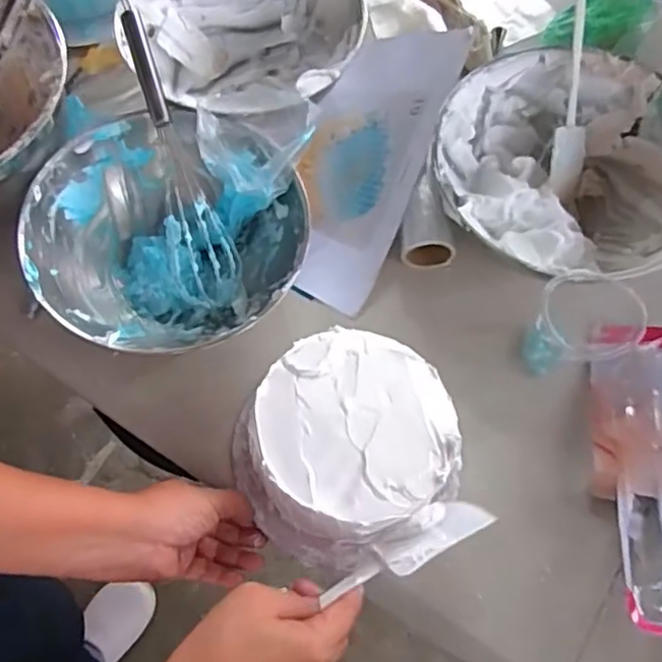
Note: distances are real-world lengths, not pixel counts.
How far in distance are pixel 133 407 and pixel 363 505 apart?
24.4cm

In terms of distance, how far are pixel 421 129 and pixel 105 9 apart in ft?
1.344

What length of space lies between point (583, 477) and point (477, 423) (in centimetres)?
9.7

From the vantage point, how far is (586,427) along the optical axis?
0.593 m

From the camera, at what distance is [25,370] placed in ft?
4.558

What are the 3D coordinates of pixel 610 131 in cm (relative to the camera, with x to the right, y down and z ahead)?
(27.9, -20.1, 69.9)

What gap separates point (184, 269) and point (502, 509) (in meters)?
0.358

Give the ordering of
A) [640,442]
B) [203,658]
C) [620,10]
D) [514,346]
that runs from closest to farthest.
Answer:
[203,658], [640,442], [514,346], [620,10]

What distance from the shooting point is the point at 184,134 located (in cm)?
62.1

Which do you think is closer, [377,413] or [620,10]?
[377,413]

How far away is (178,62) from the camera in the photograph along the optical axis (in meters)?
0.724

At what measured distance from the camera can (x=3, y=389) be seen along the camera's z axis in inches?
54.41

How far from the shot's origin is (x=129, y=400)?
0.591m

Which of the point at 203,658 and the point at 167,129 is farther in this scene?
the point at 167,129

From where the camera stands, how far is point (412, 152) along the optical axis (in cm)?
66.8

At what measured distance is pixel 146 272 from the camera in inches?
24.44

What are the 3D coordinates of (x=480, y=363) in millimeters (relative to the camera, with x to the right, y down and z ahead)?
(139, 32, 638)

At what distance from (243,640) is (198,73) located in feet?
1.967

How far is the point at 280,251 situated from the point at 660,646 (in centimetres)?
45.4

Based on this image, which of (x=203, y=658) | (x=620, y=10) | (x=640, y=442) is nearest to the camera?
(x=203, y=658)

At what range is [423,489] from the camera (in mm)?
481

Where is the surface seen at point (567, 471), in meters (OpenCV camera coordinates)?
(0.201, 0.122, 0.583)

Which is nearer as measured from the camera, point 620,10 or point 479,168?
point 479,168
